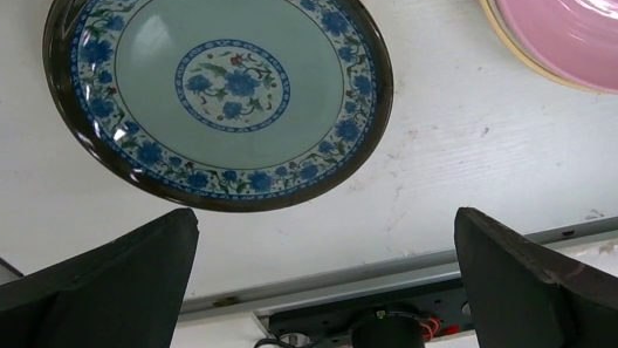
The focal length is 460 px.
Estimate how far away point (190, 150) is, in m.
0.242
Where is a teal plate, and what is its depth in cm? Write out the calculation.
Location: (220, 66)
Edge pixels: (46, 67), (390, 67)
Size in pixels = 390 - 46 = 344 px
Actual size ≈ 14.4 cm
Depth = focal length * actual size / size in pixels = 460 * 14.4 / 344 = 19.3 cm
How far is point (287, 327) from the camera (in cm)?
41.5
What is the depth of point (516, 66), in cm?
23.5
